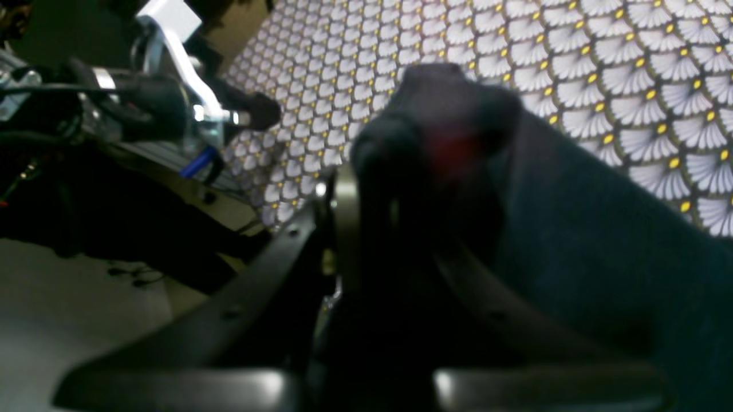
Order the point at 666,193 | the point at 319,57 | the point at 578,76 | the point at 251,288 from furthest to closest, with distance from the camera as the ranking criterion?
the point at 319,57
the point at 578,76
the point at 666,193
the point at 251,288

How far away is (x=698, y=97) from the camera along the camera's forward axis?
0.635 feet

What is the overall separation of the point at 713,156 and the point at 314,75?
14.78 inches

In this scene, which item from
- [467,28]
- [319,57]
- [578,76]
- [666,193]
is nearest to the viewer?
[666,193]

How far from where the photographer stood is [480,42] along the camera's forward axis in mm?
293

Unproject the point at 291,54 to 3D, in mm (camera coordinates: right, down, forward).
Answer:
(-109, -219, 450)

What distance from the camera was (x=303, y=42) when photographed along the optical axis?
44.5 cm

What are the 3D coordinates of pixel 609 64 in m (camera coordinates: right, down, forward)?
(0.177, -0.104, 0.228)

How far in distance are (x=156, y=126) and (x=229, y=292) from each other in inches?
11.43

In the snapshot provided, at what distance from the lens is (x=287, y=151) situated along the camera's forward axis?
0.38 meters

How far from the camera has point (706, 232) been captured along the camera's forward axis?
6.71 inches

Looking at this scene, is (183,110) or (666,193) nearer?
(666,193)

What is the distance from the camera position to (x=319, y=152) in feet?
1.14

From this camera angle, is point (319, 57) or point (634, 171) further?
point (319, 57)

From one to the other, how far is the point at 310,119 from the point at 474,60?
0.19 metres

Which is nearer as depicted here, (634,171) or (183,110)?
(634,171)

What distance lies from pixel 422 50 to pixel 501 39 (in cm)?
7.8

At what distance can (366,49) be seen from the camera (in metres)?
0.37

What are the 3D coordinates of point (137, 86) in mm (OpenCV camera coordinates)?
(-202, -105, 273)

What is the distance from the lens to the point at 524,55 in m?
0.27

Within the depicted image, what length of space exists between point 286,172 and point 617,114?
12.07 inches

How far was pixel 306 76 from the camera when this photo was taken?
41.0 centimetres

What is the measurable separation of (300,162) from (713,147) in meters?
0.33
